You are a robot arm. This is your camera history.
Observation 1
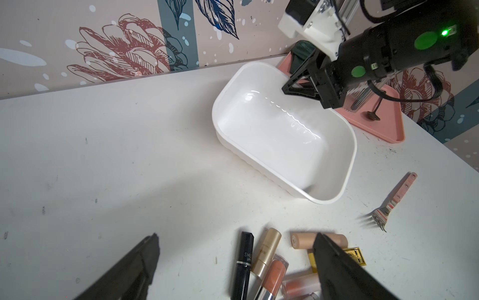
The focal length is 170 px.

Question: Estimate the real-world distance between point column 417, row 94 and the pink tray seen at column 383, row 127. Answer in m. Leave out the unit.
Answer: 0.224

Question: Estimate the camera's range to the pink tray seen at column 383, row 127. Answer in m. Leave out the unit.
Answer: 0.464

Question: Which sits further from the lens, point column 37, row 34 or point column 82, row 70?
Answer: point column 82, row 70

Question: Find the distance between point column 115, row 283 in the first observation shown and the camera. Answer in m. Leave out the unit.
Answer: 0.063

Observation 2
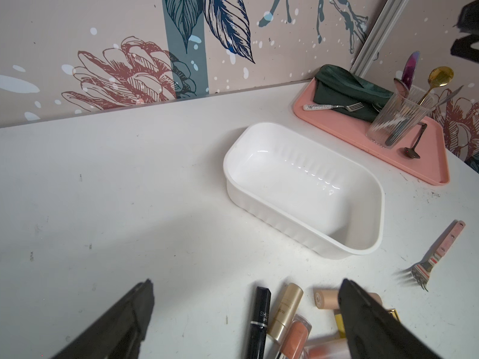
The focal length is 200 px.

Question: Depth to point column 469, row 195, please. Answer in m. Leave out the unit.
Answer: 0.429

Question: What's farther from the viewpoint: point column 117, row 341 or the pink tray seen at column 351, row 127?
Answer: pink tray seen at column 351, row 127

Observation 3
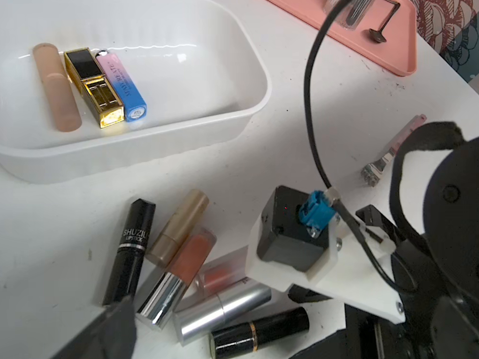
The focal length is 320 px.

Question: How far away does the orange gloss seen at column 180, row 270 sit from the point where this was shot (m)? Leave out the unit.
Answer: 0.276

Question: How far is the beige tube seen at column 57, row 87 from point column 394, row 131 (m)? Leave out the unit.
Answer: 0.409

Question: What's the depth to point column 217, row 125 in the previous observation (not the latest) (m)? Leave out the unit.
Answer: 0.445

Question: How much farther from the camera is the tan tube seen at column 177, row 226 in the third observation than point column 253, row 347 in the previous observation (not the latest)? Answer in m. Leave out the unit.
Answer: 0.066

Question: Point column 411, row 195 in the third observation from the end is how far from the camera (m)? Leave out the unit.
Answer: 0.357

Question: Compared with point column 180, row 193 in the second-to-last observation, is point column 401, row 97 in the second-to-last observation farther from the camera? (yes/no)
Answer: yes

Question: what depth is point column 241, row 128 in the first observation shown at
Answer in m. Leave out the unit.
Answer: 0.340

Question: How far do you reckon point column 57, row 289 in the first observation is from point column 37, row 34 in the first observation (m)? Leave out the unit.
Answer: 0.417

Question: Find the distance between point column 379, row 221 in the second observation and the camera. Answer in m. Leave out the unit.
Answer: 0.282

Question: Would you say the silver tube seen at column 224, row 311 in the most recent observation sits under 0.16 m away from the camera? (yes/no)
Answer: no

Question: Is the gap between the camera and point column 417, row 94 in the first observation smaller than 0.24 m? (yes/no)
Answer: no

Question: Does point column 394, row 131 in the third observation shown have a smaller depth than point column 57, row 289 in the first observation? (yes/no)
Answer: no

